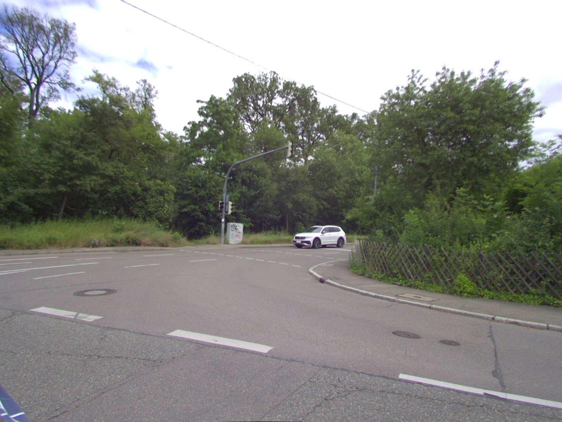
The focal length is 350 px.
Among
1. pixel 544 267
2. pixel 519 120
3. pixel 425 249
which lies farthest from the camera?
pixel 519 120

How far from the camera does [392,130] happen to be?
13.0m

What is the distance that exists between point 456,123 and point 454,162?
1495 millimetres

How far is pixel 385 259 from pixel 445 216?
96.8 inches

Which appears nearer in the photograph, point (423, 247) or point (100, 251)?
point (423, 247)

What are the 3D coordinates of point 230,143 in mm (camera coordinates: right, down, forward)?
(-4651, -6006, 32048)

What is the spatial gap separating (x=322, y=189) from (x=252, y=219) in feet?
37.6

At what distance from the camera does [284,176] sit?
35.6m

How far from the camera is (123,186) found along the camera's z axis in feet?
76.2

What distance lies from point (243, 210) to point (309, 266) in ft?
58.0

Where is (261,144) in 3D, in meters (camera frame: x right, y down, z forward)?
(-2.08, -6.85, 36.84)

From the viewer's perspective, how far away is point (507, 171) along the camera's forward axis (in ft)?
40.6

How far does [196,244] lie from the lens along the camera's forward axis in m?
26.1

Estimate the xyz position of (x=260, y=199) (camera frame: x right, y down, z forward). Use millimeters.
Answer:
(-1868, -983, 31113)

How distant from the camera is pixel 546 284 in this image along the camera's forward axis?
307 inches

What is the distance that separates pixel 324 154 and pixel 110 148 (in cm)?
2411

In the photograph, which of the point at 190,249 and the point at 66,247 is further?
the point at 190,249

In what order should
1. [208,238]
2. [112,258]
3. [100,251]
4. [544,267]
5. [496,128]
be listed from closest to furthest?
[544,267]
[496,128]
[112,258]
[100,251]
[208,238]

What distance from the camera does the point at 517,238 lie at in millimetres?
8070

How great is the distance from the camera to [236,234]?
25.4m

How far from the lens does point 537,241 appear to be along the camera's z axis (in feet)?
27.1

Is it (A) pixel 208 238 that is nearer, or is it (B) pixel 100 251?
(B) pixel 100 251

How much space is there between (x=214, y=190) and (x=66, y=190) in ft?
35.4
